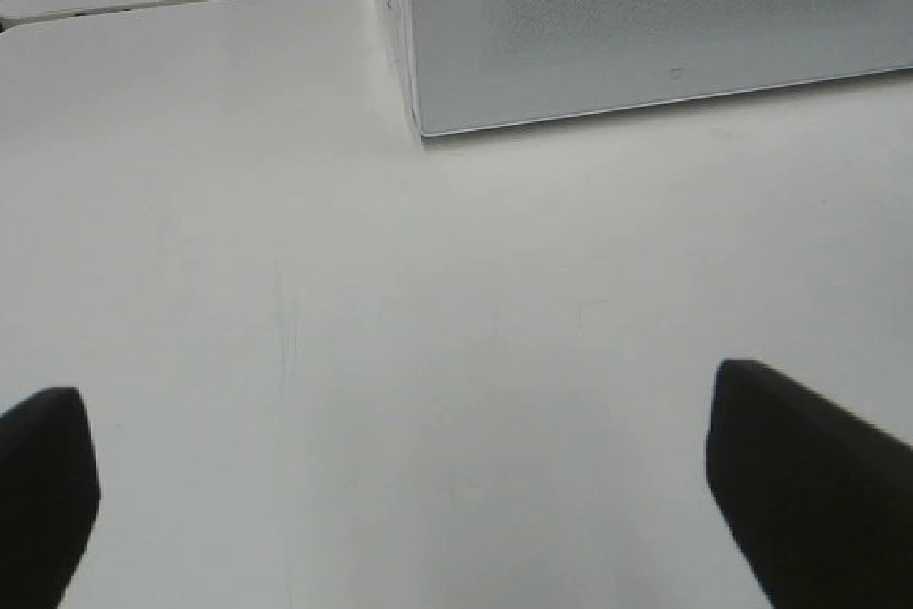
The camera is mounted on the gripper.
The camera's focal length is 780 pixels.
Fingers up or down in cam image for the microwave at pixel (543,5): up
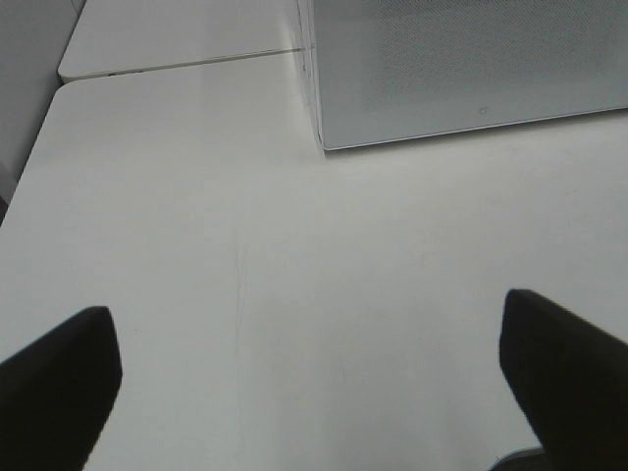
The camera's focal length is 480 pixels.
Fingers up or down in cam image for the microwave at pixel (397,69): up
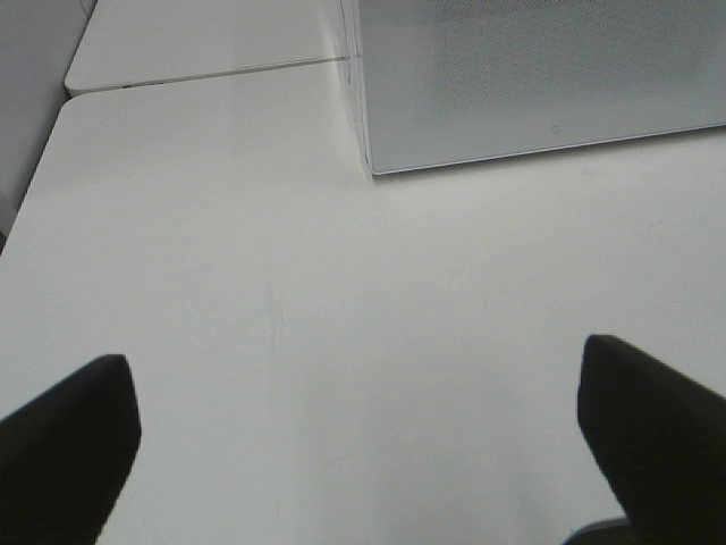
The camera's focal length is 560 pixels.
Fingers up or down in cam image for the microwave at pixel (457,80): up
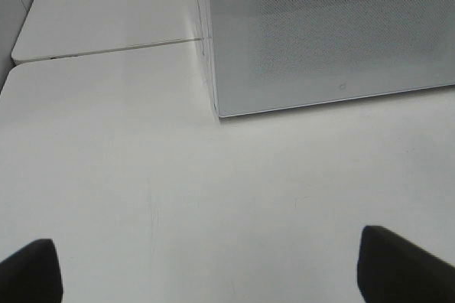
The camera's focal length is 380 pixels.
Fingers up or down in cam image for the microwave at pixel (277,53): up
